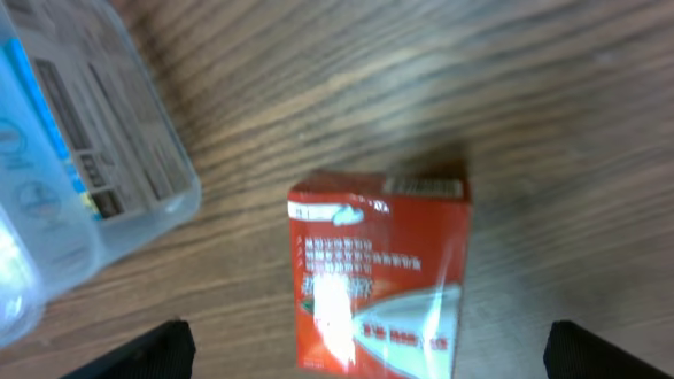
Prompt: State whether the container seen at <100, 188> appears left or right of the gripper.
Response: Pretty sure it's left.

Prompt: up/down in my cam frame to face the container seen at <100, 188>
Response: I'd say up.

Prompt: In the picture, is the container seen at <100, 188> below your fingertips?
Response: No.

